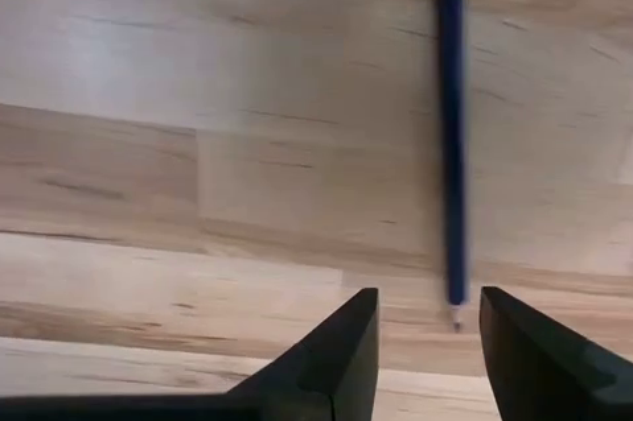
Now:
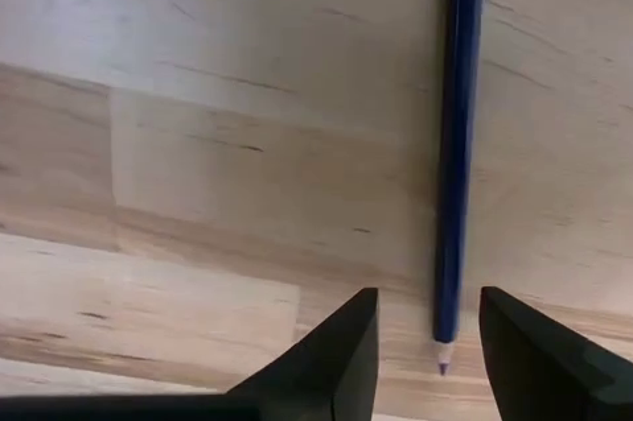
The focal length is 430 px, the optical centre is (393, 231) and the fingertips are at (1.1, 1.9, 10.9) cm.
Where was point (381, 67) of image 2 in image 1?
[393, 100]
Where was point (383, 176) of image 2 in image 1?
[401, 179]
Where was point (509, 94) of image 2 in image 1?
[491, 112]
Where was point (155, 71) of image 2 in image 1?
[229, 115]
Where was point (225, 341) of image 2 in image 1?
[285, 319]
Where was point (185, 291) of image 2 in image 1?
[254, 280]
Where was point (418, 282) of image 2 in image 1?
[433, 260]
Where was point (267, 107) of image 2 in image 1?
[314, 135]
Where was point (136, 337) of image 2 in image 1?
[216, 321]
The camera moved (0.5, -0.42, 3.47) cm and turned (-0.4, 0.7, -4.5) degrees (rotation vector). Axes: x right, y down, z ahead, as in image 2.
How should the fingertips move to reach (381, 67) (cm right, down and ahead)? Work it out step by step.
In image 1: (393, 100)
Lens distortion: small
Corrected for the turn = (393, 100) rotated by (0.4, -0.7, 4.5) degrees = (398, 97)
Disparity in y = 97 - 67 = 30 px
Pixels from centre = 97 - 231 = -134 px
Depth = (focal length * move down - pixels from centre * move ahead) / disparity = (430 * (-0.42) - (-134) * 3.47) / 30 = (-180.6 - (-464.98)) / 30 = 284.38 / 30 = 9.5 cm
Right of the camera = (x - centre x) * depth / focal length = (381 - 393) * 9.5 / 430 = -0.3 cm
Down from the camera = (y - centre y) * depth / focal length = (67 - 231) * 9.5 / 430 = -3.6 cm
Offset = (right, down, depth) - fingertips = (-0.3, -3.6, 9.5) - (1.1, 1.9, 10.9) = (-1.4, -5.5, -1.4) cm
Between the fingers? no
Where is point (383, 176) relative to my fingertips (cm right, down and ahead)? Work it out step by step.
In image 1: (401, 179)
Lens distortion: small
Corrected for the turn = (401, 179) rotated by (0.4, -0.7, 4.5) degrees = (400, 177)
Disparity in x = 400 - 383 = 17 px
Pixels from centre = 400 - 393 = 7 px
Depth = (focal length * move right - pixels from centre * move ahead) / disparity = (430 * 0.5 - 7 * 3.47) / 17 = (215 - 24.29) / 17 = 190.71 / 17 = 11.2 cm
Right of the camera = (x - centre x) * depth / focal length = (383 - 393) * 11.2 / 430 = -0.3 cm
Down from the camera = (y - centre y) * depth / focal length = (176 - 231) * 11.2 / 430 = -1.4 cm
Offset = (right, down, depth) - fingertips = (-0.3, -1.4, 11.2) - (1.1, 1.9, 10.9) = (-1.4, -3.3, 0.3) cm
Between the fingers? no
